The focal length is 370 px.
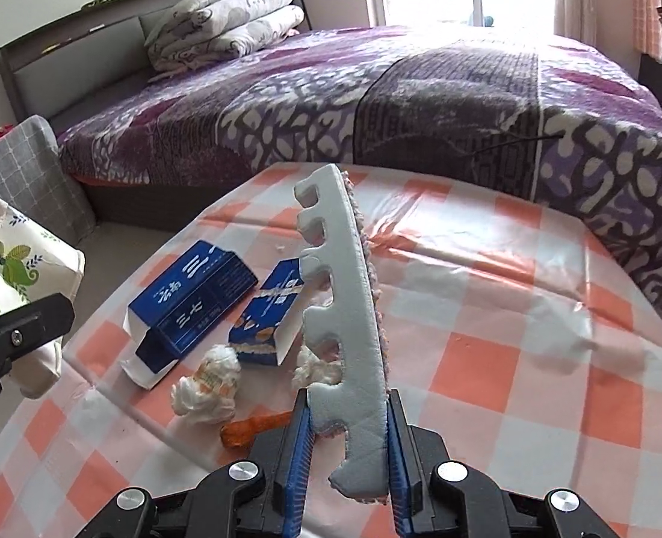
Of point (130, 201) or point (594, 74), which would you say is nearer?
point (594, 74)

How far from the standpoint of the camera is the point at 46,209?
3.300ft

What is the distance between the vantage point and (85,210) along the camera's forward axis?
3.730 feet

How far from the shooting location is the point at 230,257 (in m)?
0.338

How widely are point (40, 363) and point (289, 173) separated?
46.0 cm

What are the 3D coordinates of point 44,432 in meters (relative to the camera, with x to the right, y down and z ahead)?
(-0.290, 0.150, 0.259)

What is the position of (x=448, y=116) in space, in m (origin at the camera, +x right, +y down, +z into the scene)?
(0.153, -0.208, 0.453)

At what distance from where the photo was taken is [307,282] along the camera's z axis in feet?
0.448

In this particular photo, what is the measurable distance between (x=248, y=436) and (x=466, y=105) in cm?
46.4

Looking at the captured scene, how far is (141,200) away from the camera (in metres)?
0.975

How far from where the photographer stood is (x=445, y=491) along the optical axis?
0.219 ft

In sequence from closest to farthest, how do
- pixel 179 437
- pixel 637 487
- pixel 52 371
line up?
pixel 52 371, pixel 637 487, pixel 179 437

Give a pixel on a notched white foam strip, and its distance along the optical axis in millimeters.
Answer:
(345, 303), 122 millimeters

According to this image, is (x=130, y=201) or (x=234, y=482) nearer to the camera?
(x=234, y=482)

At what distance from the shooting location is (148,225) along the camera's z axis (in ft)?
3.447

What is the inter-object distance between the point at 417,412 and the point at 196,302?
20.8 centimetres

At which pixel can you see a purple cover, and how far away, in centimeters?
(411,98), 48.0 centimeters

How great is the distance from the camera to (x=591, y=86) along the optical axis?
1.578ft

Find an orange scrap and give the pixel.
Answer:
[254,429]

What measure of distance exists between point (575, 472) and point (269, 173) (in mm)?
529
